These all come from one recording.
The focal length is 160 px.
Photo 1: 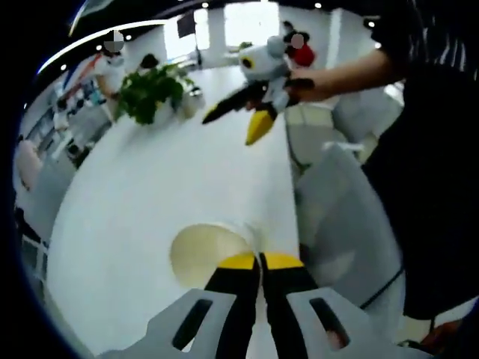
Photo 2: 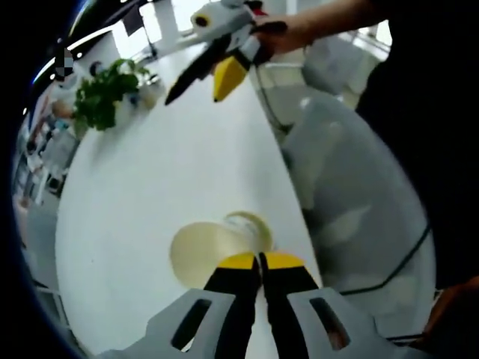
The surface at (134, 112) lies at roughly 52 cm from the camera.
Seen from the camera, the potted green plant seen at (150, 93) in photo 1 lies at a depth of 44 cm.
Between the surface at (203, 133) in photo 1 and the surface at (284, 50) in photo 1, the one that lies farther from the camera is the surface at (203, 133) in photo 1.
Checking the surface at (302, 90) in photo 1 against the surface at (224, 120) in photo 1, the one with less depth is the surface at (302, 90) in photo 1.
